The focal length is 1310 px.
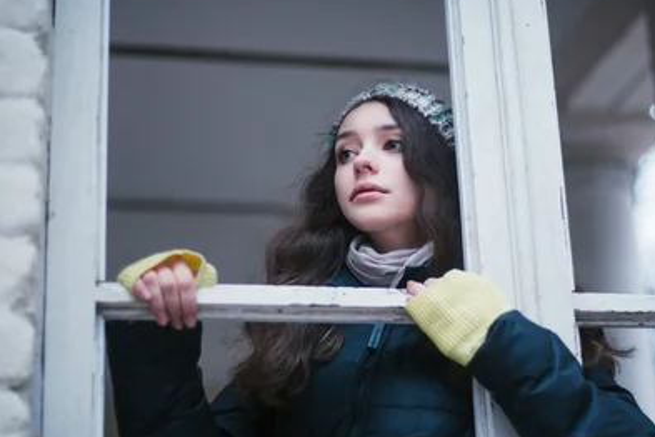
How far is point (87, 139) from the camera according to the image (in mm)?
1668

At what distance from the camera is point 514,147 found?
69.9 inches

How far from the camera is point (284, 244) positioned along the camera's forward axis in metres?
2.29

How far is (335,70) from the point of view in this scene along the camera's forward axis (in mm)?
3877

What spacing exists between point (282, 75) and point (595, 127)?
0.99 m

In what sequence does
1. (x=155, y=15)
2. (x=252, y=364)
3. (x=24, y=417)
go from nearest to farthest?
(x=24, y=417) < (x=252, y=364) < (x=155, y=15)

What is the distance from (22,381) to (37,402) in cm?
8

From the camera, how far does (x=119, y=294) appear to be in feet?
5.24

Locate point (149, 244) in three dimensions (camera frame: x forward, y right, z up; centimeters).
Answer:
(398, -54, -8)

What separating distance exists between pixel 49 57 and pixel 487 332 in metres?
0.63

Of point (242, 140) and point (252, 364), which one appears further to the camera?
point (242, 140)

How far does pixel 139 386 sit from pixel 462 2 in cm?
70

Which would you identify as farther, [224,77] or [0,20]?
[224,77]

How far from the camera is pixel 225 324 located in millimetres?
3989

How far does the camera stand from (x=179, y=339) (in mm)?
1708

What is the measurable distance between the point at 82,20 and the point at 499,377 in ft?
2.34

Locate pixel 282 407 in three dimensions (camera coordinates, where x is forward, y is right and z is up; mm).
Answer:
(2019, -69, -292)

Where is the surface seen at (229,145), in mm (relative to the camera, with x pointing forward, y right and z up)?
(3924, -293, 216)

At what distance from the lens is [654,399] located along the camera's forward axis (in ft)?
12.3

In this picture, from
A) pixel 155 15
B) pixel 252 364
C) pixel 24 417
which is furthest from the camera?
pixel 155 15

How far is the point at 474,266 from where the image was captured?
1.72 m

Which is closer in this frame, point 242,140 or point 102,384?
point 102,384

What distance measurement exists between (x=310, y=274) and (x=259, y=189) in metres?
1.73
